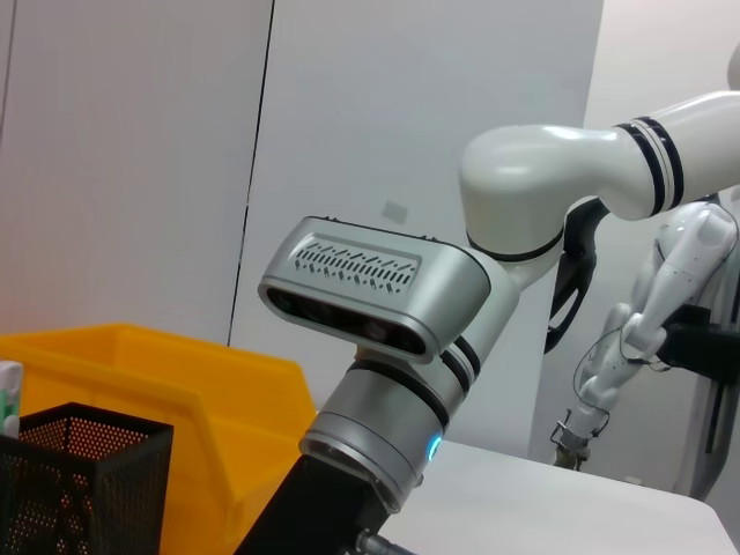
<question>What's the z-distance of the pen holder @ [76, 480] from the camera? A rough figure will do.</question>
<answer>Around 34 centimetres</answer>
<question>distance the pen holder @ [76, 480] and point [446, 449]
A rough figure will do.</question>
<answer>Around 51 centimetres</answer>
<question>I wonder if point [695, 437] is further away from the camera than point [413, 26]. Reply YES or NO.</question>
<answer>YES</answer>
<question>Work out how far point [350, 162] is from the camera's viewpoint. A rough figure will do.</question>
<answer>Around 87 centimetres</answer>
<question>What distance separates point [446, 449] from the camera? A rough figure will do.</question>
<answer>Around 79 centimetres</answer>
